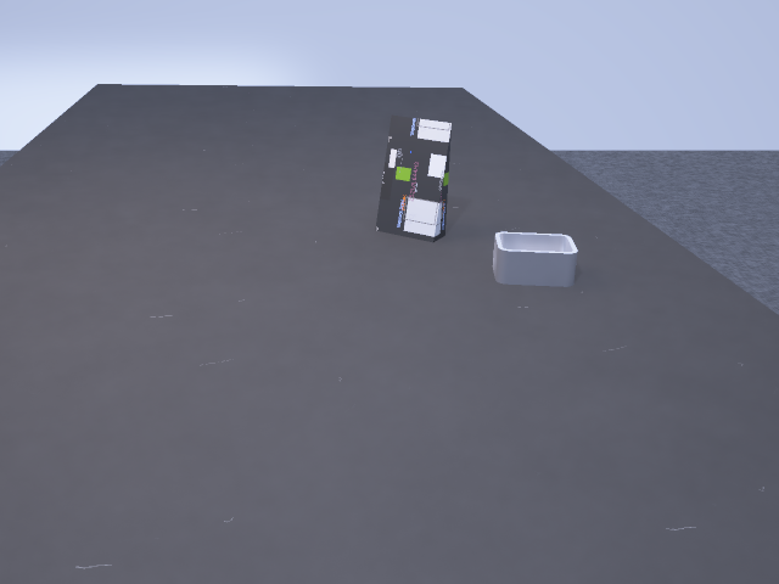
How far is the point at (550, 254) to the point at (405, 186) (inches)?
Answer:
around 7.6 inches
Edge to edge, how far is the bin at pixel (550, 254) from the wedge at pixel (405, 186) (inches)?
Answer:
around 3.2 inches
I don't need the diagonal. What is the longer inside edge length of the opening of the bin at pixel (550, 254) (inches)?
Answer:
around 2.5 inches
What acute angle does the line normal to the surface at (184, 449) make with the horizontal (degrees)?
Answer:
around 90°
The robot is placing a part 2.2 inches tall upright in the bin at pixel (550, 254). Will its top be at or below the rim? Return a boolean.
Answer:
false
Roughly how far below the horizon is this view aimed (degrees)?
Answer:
around 22°
